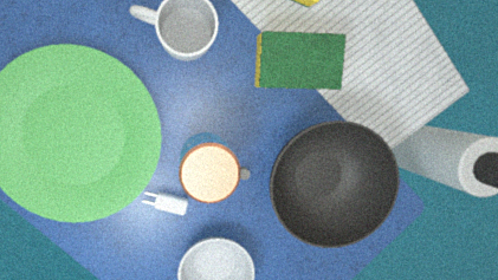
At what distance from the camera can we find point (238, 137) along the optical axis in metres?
0.560

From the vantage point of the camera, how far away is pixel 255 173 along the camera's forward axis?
572 mm

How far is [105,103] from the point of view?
519 millimetres

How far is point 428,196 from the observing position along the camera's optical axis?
5.101ft

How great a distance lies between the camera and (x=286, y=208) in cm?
56.0

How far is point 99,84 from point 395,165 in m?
0.408

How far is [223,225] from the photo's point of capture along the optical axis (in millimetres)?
575

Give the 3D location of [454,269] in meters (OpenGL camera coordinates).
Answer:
(0.815, -0.522, -1.620)

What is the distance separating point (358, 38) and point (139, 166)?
1.173 ft

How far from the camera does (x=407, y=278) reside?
1592 millimetres

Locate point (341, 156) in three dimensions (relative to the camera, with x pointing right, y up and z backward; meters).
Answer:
(0.133, -0.025, -0.583)

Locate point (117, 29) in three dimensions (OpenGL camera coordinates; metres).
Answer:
(-0.178, 0.150, -0.513)

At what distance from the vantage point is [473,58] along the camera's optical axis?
150.3 cm

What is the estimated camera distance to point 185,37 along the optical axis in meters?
0.525
